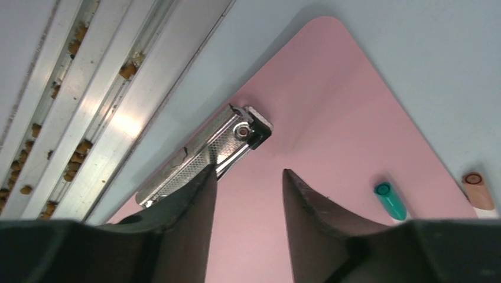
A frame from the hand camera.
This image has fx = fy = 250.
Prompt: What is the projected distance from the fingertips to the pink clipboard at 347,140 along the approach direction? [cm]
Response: 2.1 centimeters

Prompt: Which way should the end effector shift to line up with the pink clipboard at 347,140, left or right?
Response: Right

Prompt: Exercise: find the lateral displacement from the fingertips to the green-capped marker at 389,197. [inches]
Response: 3.8 inches right

